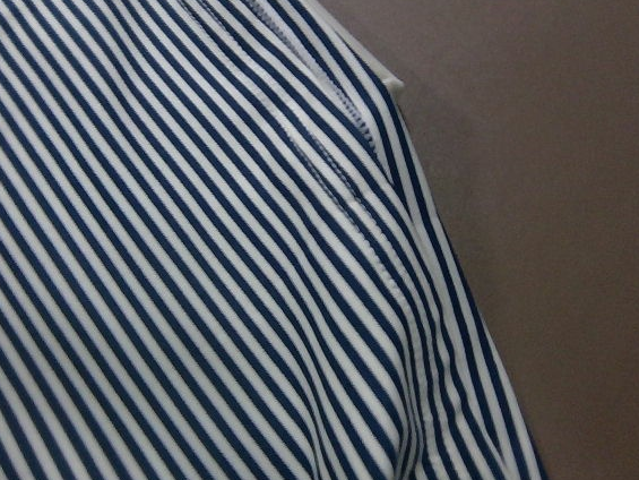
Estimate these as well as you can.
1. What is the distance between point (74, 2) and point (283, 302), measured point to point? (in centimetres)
approx. 15.3 cm
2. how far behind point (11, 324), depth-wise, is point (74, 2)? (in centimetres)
approx. 4.0 cm
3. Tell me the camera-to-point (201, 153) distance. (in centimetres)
approx. 19.0 cm
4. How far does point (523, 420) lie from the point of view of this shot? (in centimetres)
approx. 16.8 cm
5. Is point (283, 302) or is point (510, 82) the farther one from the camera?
point (510, 82)
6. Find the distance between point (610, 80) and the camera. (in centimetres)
approx. 21.2 cm
